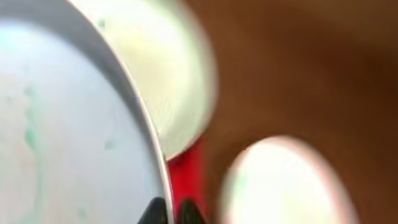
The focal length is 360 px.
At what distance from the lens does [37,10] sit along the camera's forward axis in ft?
0.398

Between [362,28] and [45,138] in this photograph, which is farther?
[362,28]

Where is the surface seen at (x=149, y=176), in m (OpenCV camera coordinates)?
(-0.016, 0.020, 0.113)

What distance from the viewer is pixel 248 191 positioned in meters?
0.392

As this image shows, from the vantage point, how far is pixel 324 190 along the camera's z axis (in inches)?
18.71

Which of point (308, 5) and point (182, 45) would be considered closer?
point (182, 45)

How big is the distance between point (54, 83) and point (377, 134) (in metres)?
0.642

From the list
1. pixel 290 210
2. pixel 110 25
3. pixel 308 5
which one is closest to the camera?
pixel 110 25

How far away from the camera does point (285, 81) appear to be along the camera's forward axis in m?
0.537

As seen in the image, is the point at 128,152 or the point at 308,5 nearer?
the point at 128,152

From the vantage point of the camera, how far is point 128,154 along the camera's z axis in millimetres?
117

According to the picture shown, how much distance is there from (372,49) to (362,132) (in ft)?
0.717

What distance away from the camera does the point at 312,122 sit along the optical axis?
534mm

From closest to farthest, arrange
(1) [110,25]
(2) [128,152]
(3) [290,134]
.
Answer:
(2) [128,152], (1) [110,25], (3) [290,134]

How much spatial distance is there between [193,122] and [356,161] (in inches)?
13.09

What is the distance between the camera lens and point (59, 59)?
12.4cm

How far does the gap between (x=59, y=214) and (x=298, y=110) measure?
1.450 ft

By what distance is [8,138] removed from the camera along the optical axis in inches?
5.30

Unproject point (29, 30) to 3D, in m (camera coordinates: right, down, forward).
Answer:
(-0.063, -0.030, 0.127)

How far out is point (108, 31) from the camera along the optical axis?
334mm

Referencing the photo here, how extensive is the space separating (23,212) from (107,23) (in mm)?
239

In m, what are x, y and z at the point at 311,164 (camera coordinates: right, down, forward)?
(0.144, 0.067, 0.482)

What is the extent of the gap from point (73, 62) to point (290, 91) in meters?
0.447
